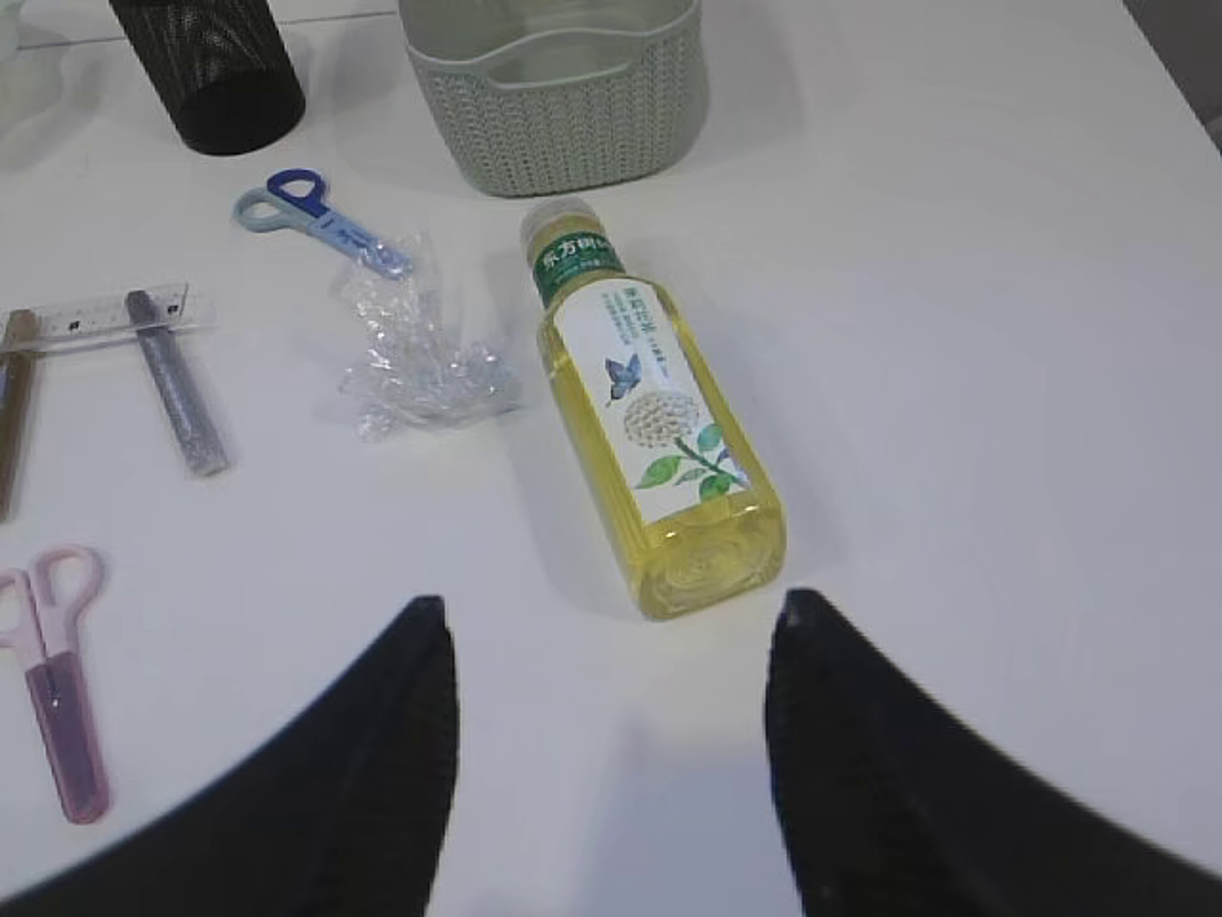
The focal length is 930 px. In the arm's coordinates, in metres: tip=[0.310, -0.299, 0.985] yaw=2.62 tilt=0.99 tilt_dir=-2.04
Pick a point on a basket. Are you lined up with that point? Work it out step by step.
Basket: at (552, 94)
Spot straight below the gripper: (650, 866)
Error right in the image ≈ -0.032 m
Error up in the image ≈ 0.335 m
Image right, in the arm's axes = (cos(yaw), sin(yaw)) = (cos(2.62), sin(2.62)) = (-0.867, 0.498)
Image up, in the arm's axes = (-sin(yaw), cos(yaw)) = (-0.498, -0.867)
Move = error right · image right + error up · image up = -0.032 · (-0.867, 0.498) + 0.335 · (-0.498, -0.867) = (-0.139, -0.306) m
New position = tip + move = (0.310, -0.299) + (-0.139, -0.306) = (0.171, -0.605) m
Length of the move = √((-0.139)² + (-0.306)²) = 0.336 m
Lined up (within 0.02 m)? 0.336 ≥ 0.02, so no
